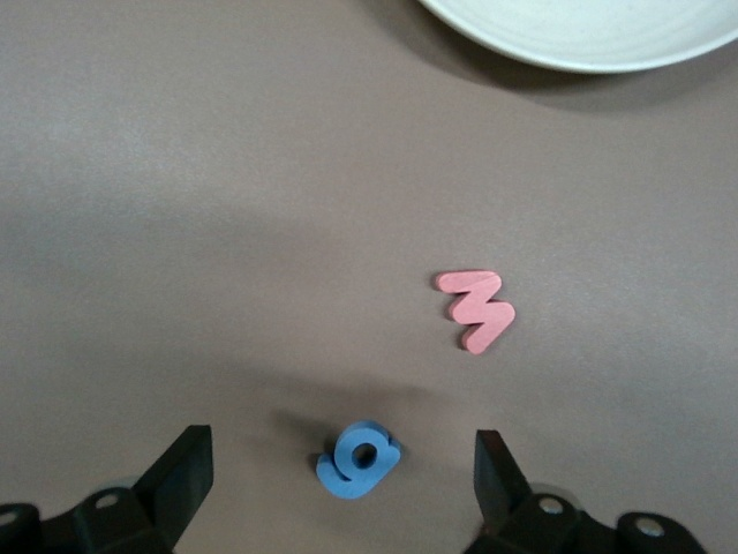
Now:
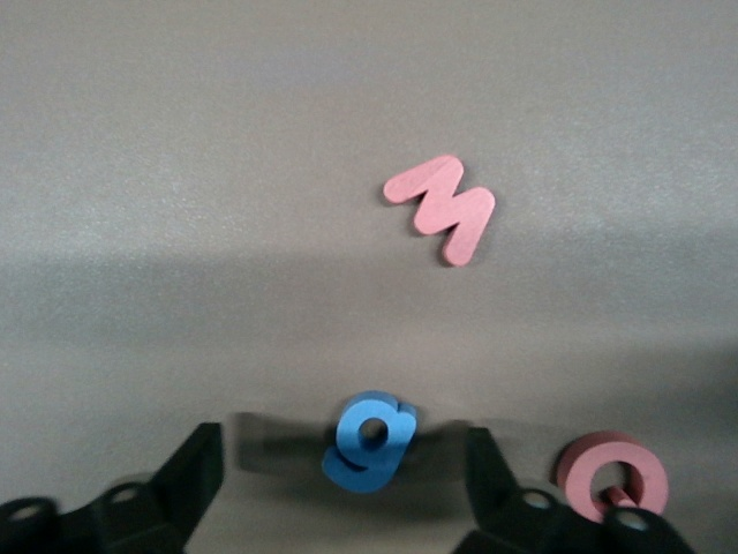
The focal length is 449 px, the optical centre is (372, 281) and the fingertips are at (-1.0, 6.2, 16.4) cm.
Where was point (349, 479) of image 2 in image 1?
[335, 484]
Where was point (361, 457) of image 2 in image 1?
[349, 470]
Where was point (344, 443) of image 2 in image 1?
[340, 455]
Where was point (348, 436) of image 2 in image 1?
[345, 451]
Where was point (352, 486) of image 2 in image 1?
[335, 490]
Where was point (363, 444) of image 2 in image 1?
[354, 461]
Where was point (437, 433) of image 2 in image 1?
[411, 469]
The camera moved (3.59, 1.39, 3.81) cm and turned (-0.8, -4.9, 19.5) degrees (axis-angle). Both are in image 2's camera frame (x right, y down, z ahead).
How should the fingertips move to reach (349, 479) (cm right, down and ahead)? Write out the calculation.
Same point in image 1: (335, 484)
Lens distortion: small
Without the rotation = (335, 484) rotated by (0.8, 4.9, -19.5) degrees = (441, 471)
Parallax in x = 441 − 349 = 92 px
Pixels from centre = 441 − 372 = 69 px
Depth = (focal length × move right − pixels from centre × move ahead) ÷ parallax = (449 × 3.59 − 69 × 3.81) ÷ 92 = (1611.91 − 262.89) ÷ 92 = 1349.02 ÷ 92 = 14.7 cm
Right of the camera = (x − centre x) × depth ÷ focal length = (349 − 372) × 14.7 ÷ 449 = -0.8 cm
Down from the camera = (y − centre y) × depth ÷ focal length = (479 − 281) × 14.7 ÷ 449 = 6.5 cm
From the fingertips = (right, down, depth) − fingertips = (-0.8, 6.5, 14.7) − (-1.0, 6.2, 16.4) = (0.2, 0.3, -1.7) cm
Between the fingers? yes
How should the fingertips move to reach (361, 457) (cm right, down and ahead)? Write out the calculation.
Same point in image 1: (349, 470)
Lens distortion: small
Without the rotation = (349, 470) rotated by (0.8, 4.9, -19.5) degrees = (450, 454)
Parallax in x = 450 − 361 = 89 px
Pixels from centre = 450 − 372 = 78 px
Depth = (focal length × move right − pixels from centre × move ahead) ÷ parallax = (449 × 3.59 − 78 × 3.81) ÷ 89 = (1611.91 − 297.18) ÷ 89 = 1314.73 ÷ 89 = 14.8 cm
Right of the camera = (x − centre x) × depth ÷ focal length = (361 − 372) × 14.8 ÷ 449 = -0.4 cm
Down from the camera = (y − centre y) × depth ÷ focal length = (457 − 281) × 14.8 ÷ 449 = 5.8 cm
From the fingertips = (right, down, depth) − fingertips = (-0.4, 5.8, 14.8) − (-1.0, 6.2, 16.4) = (0.6, -0.4, -1.6) cm
Between the fingers? yes
